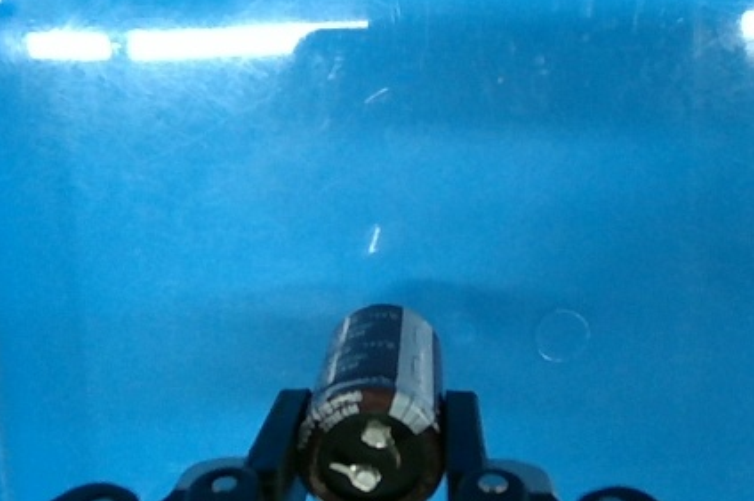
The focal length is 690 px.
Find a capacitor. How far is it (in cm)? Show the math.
Location: (376, 411)
Endpoints: (306, 412), (438, 412)
Size in pixels = 438 − 306 = 132 px
Actual size ≈ 2.5 cm
Depth = focal length × actual size / size in pixels = 690 × 2.5 / 132 = 13.1 cm
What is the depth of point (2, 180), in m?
0.194
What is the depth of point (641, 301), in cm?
20.0
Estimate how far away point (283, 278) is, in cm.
19.9
